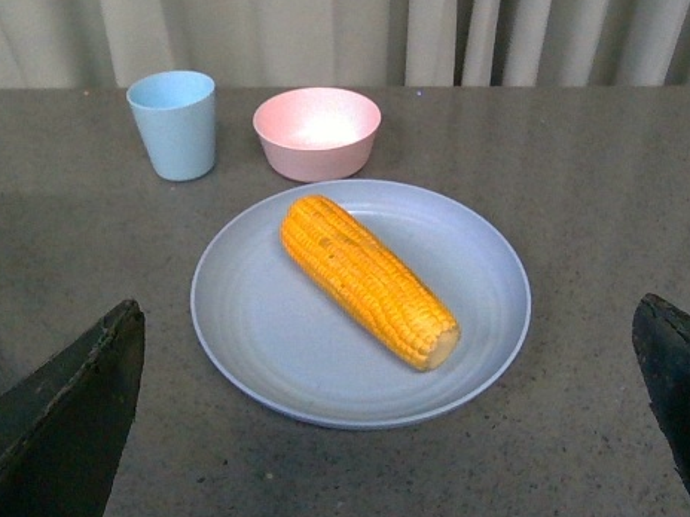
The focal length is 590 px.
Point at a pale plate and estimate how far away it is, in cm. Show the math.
Position in the image: (252, 330)
Edge pixels: (191, 303), (531, 303)
Size in pixels = 531 − 191 = 340 px
Physical size ≈ 21.8 cm
Distance from the camera = focal length × physical size ÷ size in pixels = 590 × 21.8 ÷ 340 = 37.8 cm
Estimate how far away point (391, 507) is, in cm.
29.8
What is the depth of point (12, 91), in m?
0.714
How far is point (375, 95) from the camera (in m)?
0.695
